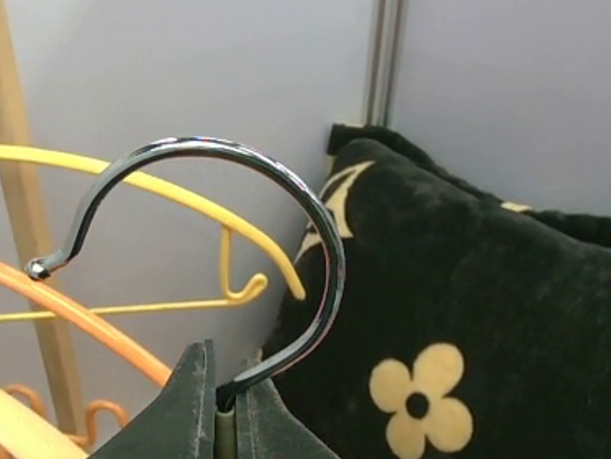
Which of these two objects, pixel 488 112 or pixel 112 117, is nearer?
pixel 112 117

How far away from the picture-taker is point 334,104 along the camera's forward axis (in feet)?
2.69

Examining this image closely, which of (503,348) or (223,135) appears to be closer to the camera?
(503,348)

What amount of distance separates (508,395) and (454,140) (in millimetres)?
358

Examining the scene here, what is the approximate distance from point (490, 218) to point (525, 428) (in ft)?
0.68

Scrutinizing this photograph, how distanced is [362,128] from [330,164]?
0.200 feet

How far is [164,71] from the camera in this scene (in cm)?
63.1

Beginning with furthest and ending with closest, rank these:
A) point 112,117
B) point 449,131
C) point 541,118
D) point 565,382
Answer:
1. point 449,131
2. point 541,118
3. point 112,117
4. point 565,382

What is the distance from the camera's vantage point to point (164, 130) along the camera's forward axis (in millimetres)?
655

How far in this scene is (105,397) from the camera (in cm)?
72.4

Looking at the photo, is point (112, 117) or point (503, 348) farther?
point (112, 117)

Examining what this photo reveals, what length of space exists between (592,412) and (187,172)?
444 millimetres

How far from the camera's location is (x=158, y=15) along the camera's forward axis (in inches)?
23.82

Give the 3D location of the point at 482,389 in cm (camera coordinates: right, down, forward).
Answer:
(15.0, 13.7, 55.7)

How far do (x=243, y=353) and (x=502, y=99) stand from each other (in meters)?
0.45

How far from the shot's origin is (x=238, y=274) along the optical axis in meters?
0.81

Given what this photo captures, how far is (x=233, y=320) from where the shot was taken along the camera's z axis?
83.6 centimetres

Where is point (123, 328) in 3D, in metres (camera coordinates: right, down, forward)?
(-0.209, 0.113, 0.710)

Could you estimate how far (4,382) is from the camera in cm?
61.7

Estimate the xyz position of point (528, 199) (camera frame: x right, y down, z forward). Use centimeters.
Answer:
(24.9, -3.2, 76.0)

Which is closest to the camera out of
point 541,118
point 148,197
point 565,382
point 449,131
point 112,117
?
point 565,382

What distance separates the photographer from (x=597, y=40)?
66.8 cm

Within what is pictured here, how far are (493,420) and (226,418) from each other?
19.47 inches
